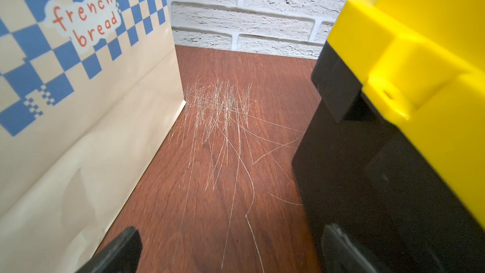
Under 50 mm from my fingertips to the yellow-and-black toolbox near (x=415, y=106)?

No

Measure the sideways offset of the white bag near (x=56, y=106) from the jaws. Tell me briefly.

Approximately 98 mm left.

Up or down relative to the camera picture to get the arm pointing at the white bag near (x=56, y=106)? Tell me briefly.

Move the hand up.

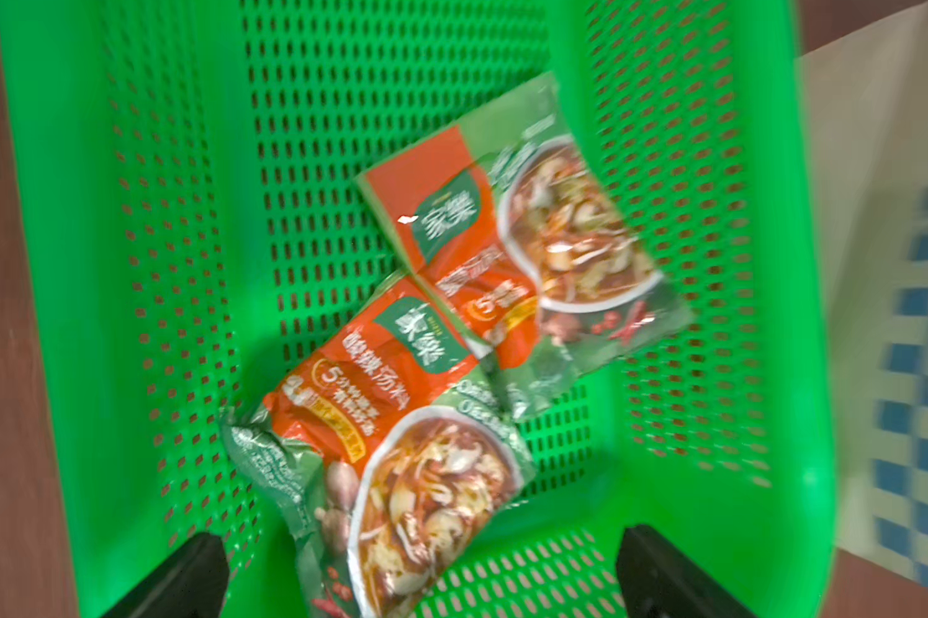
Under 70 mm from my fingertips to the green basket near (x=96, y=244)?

No

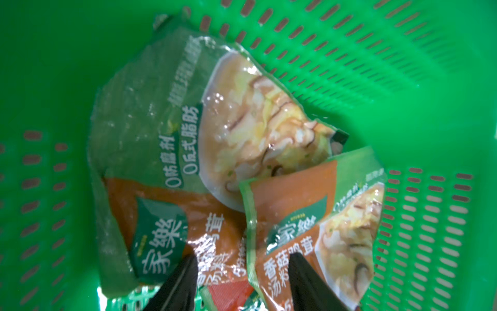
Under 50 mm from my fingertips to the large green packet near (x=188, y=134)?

No

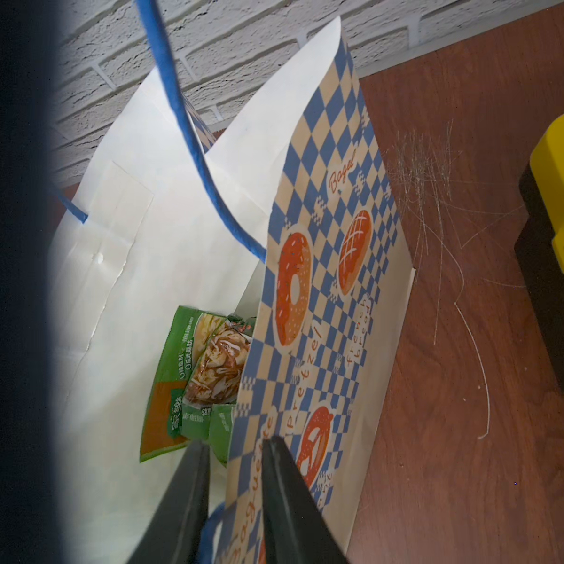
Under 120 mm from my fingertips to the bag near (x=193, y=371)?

No

